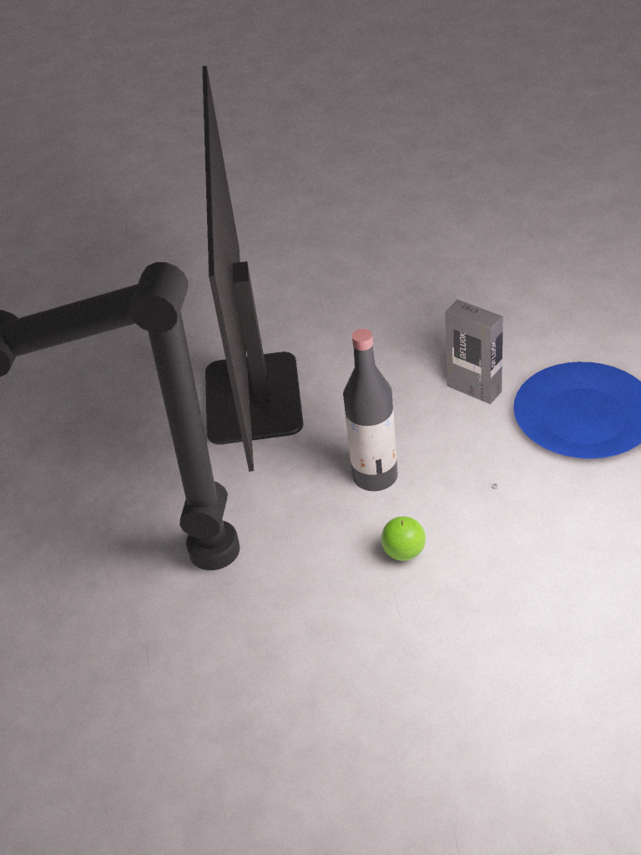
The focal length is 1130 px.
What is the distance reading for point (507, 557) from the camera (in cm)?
173.6

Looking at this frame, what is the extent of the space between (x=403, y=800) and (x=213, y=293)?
2.324ft

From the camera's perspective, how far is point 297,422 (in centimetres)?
198.0

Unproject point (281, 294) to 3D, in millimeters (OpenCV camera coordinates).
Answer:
(-78, -266, 2265)

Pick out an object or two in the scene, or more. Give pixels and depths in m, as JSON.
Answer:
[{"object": "bottle", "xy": [370, 419], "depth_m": 1.746}, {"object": "plate", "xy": [581, 409], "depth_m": 1.943}]

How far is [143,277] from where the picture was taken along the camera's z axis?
1.437 m

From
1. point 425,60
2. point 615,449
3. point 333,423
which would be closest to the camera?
point 615,449

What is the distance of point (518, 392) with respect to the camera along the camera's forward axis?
1963 millimetres

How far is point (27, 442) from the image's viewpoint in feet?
6.651

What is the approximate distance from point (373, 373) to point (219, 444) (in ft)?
1.245

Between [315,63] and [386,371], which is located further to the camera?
[315,63]

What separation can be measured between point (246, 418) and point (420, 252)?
0.747m

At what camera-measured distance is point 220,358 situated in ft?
7.024

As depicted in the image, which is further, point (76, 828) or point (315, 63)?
point (315, 63)

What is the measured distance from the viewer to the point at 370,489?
1859 mm

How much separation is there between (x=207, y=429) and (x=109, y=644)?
1.486 ft

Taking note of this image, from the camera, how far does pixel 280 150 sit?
266.3cm

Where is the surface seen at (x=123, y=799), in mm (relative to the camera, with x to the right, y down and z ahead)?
(-263, 495, 1508)
